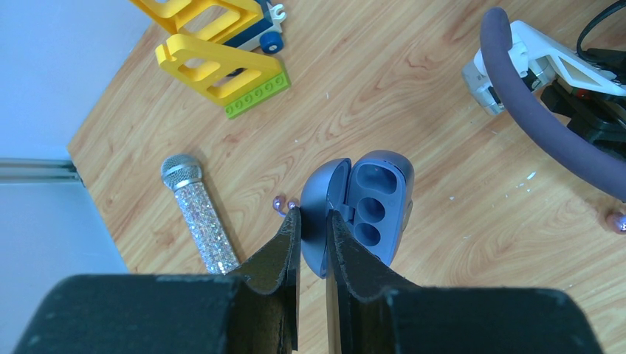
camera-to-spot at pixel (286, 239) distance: 0.104 meters
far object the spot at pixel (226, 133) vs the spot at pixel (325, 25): the spot at pixel (226, 133)
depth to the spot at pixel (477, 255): 0.304 meters
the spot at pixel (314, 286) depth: 0.376 meters
